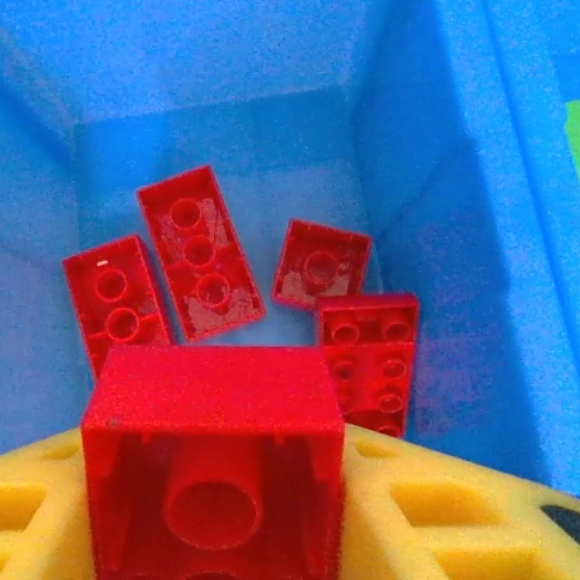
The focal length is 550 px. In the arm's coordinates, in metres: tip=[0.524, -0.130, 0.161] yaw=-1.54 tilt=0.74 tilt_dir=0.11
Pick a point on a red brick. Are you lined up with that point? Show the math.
Red brick: pixel (213, 427)
Going straight down, the gripper lands at: (214, 453)
Error right in the picture ≈ 0.002 m
Error up in the picture ≈ 0.005 m
Picture right, in the arm's axes = (cos(yaw), sin(yaw)) = (cos(-1.54), sin(-1.54)) = (0.031, -1.000)
Picture up, in the arm's axes = (-sin(yaw), cos(yaw)) = (1.000, 0.031)
Move = error right · picture right + error up · picture up = 0.002 · (0.031, -1.000) + 0.005 · (1.000, 0.031) = (0.005, -0.002) m
New position = tip + move = (0.524, -0.130) + (0.005, -0.002) = (0.529, -0.132) m
Length of the move = √(0.005² + (-0.002)²) = 0.005 m
Lined up (within 0.02 m)? 0.005 < 0.02, so yes
